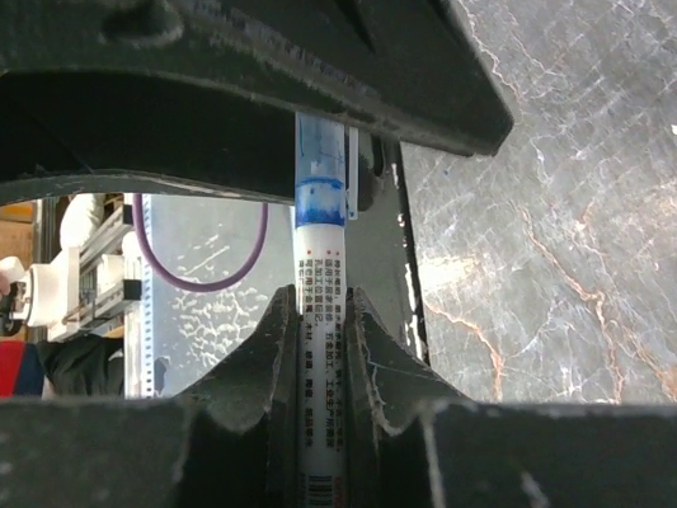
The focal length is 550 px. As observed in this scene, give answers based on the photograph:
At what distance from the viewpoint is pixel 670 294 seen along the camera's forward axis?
0.23 metres

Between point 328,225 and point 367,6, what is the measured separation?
0.157 ft

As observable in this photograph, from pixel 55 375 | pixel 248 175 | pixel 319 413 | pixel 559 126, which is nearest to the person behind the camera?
pixel 319 413

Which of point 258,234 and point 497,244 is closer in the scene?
point 497,244

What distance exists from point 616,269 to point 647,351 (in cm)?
3.7

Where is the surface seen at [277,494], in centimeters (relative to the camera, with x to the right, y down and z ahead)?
(-0.8, 3.3, 7.5)

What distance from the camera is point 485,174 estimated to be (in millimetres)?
311

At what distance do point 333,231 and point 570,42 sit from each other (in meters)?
0.22

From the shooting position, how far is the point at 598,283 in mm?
256

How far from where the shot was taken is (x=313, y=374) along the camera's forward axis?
11.3 centimetres

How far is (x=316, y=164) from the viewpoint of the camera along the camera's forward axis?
12.5 cm

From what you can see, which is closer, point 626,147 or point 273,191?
point 273,191

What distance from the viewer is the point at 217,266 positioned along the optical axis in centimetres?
56.9

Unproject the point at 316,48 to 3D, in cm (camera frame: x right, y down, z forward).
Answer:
(-0.3, -3.1, 8.2)

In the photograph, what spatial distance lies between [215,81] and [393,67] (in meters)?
0.03

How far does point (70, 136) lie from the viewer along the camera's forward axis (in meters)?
0.11

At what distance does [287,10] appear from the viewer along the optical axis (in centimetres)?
7.9

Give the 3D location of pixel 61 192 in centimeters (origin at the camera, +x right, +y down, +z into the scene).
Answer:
(-6.1, -1.4, 11.9)

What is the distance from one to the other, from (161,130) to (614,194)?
0.21m

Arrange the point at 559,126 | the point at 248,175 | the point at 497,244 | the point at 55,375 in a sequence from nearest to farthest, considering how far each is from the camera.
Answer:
the point at 248,175 → the point at 559,126 → the point at 497,244 → the point at 55,375

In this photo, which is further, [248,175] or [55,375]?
[55,375]

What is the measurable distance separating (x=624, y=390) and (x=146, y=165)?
0.738ft

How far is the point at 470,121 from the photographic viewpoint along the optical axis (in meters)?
0.11
